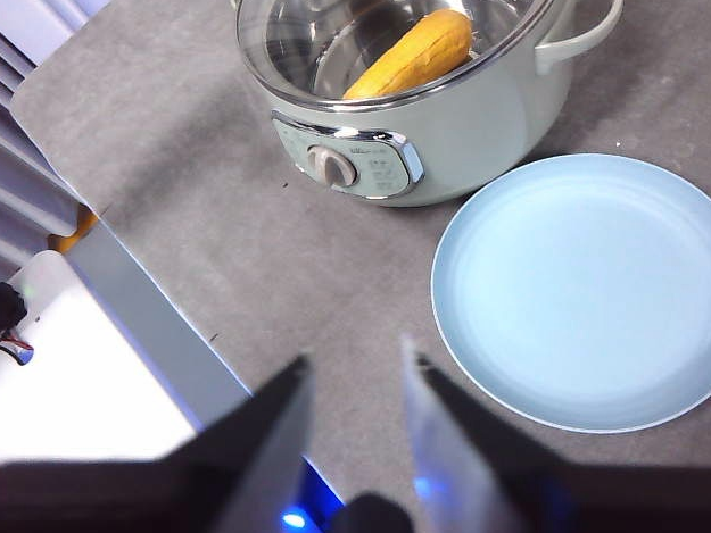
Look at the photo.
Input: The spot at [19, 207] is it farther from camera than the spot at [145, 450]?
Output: yes
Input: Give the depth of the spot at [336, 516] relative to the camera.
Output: 35.1 cm
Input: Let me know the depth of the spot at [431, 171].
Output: 36.5 cm
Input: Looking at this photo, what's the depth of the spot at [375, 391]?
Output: 37.6 cm
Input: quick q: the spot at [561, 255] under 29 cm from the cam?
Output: no
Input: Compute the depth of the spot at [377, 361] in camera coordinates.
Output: 38.6 cm
